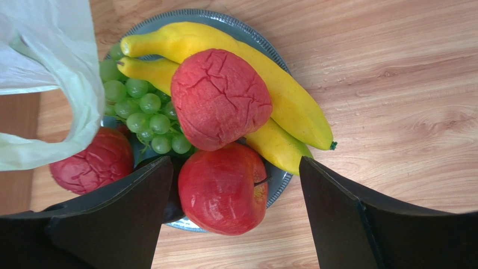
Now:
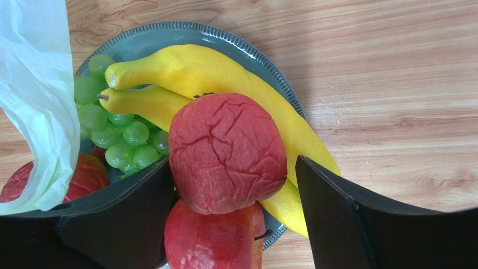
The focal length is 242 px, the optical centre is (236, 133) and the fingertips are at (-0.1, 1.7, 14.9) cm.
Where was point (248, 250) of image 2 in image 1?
[247, 186]
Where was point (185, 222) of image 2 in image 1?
[194, 167]
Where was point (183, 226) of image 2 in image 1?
[193, 170]
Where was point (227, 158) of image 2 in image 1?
[225, 88]
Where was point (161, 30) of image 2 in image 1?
[165, 19]
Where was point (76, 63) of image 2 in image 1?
[100, 55]
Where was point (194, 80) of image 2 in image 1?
[190, 48]
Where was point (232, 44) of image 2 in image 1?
[223, 22]
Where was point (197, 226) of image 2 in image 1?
[204, 168]
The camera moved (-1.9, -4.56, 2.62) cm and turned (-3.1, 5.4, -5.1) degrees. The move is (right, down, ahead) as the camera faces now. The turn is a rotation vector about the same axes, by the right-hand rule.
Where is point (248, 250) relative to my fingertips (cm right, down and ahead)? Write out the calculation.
Match in image 1: (247, 186)
Lens distortion: small
Corrected for the turn = (247, 186) rotated by (3.1, -5.4, 5.1) degrees = (220, 172)
Disparity in y = 172 - 250 = -78 px
Pixels from centre = 172 - 133 = 39 px
Depth = (focal length · move down - pixels from centre · move ahead) / disparity = (242 · (-4.56) - 39 · 2.62) / (-78) = (-1103.52 - 102.18) / (-78) = -1205.7 / (-78) = 15.5 cm
Right of the camera = (x - centre x) · depth / focal length = (248 - 236) · 15.5 / 242 = 0.8 cm
Down from the camera = (y - centre y) · depth / focal length = (250 - 133) · 15.5 / 242 = 7.5 cm
From the fingertips = (right, down, depth) - fingertips = (0.8, 7.5, 15.5) - (-0.1, 1.7, 14.9) = (0.9, 5.8, 0.6) cm
Would closing now pinch that exact spot? no
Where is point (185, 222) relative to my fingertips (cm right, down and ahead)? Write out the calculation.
Match in image 1: (194, 167)
Lens distortion: small
Corrected for the turn = (194, 167) rotated by (3.1, -5.4, 5.1) degrees = (168, 149)
Disparity in y = 149 - 222 = -73 px
Pixels from centre = 149 - 133 = 16 px
Depth = (focal length · move down - pixels from centre · move ahead) / disparity = (242 · (-4.56) - 16 · 2.62) / (-73) = (-1103.52 - 41.92) / (-73) = -1145.44 / (-73) = 15.7 cm
Right of the camera = (x - centre x) · depth / focal length = (185 - 236) · 15.7 / 242 = -3.3 cm
Down from the camera = (y - centre y) · depth / focal length = (222 - 133) · 15.7 / 242 = 5.8 cm
From the fingertips = (right, down, depth) - fingertips = (-3.3, 5.8, 15.7) - (-0.1, 1.7, 14.9) = (-3.2, 4.1, 0.8) cm
Would closing now pinch that exact spot? no
